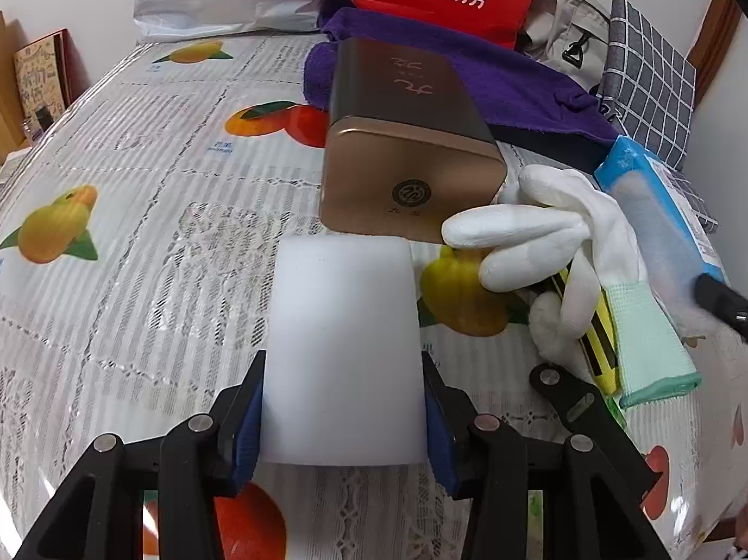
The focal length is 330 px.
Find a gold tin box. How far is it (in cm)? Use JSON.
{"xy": [402, 152], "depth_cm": 12.8}
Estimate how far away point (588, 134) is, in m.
0.212
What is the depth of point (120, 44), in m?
0.409
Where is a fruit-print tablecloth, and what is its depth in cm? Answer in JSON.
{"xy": [103, 277], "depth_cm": 13.8}
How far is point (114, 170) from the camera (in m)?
0.177
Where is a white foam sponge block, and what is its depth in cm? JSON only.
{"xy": [342, 342], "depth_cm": 9.9}
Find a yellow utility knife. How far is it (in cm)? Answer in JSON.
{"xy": [600, 337], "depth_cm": 12.1}
